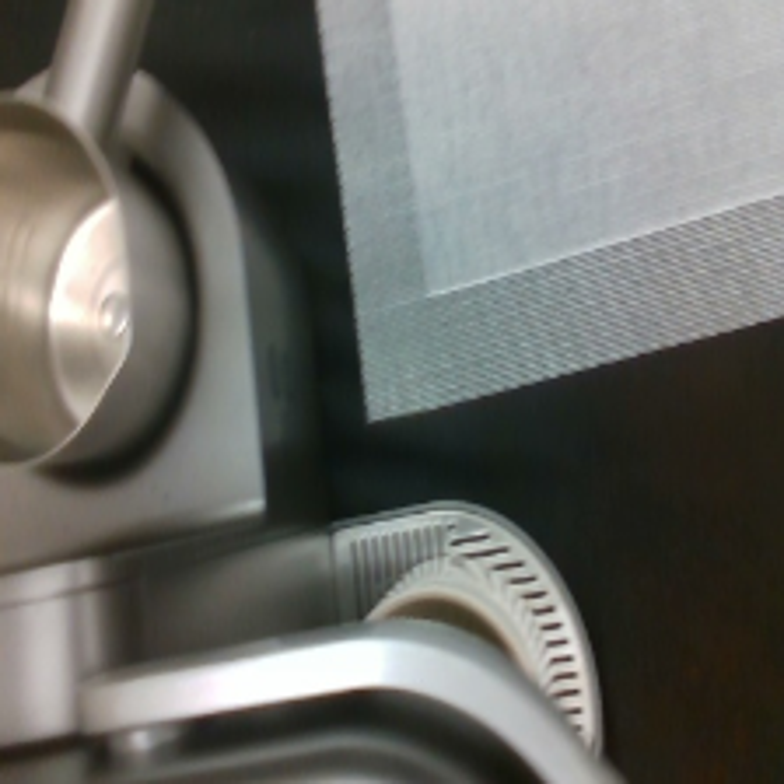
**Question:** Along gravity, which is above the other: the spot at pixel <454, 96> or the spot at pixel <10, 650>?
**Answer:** The spot at pixel <10, 650>.

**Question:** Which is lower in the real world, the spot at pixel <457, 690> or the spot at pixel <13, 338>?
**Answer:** The spot at pixel <13, 338>.

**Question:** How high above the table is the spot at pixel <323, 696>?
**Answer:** About 28.7 centimeters.

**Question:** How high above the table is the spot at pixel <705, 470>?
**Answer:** About 0.0 centimeters.

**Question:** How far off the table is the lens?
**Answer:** About 46.9 centimeters.

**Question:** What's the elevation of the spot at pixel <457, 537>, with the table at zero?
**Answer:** About 2.3 centimeters.

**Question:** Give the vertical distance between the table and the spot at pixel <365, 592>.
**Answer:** About 2.0 centimeters.

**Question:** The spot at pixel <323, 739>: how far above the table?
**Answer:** About 29.6 centimeters.

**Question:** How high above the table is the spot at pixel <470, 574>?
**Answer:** About 3.6 centimeters.

